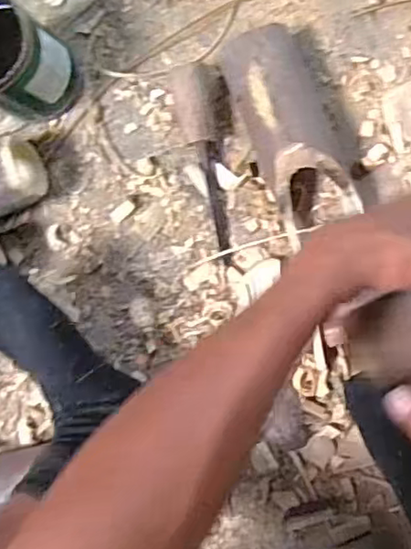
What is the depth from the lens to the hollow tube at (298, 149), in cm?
60.2
